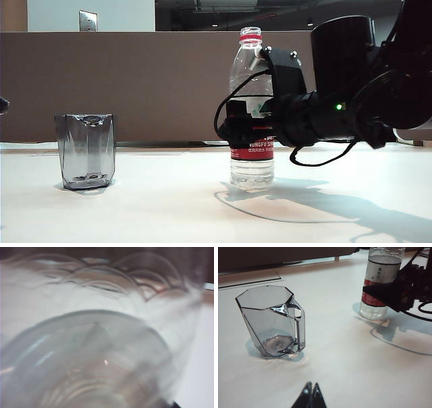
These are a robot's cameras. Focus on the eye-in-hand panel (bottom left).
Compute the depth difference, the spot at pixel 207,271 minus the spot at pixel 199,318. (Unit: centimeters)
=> 9
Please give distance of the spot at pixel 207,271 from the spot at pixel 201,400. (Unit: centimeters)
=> 37
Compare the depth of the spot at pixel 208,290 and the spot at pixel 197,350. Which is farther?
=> spot at pixel 208,290
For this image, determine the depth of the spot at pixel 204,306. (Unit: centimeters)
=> 36
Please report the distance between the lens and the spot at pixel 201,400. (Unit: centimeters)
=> 17
